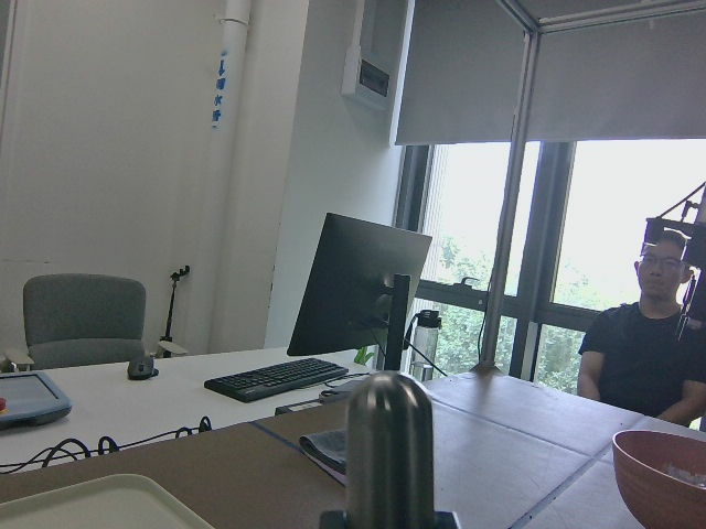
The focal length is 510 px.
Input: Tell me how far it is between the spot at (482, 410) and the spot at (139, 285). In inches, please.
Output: Roughly 63.5 in in a straight line.
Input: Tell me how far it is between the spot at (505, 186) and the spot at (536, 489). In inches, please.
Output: Roughly 34.6 in in a straight line.
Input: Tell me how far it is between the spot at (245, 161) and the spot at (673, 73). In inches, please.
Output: Roughly 78.1 in in a straight line.
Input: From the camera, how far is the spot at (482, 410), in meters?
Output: Depth: 1.016 m.
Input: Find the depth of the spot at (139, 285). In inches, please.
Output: 84.0 in from the camera.
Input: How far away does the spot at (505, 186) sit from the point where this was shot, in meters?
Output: Roughly 1.380 m from the viewpoint.
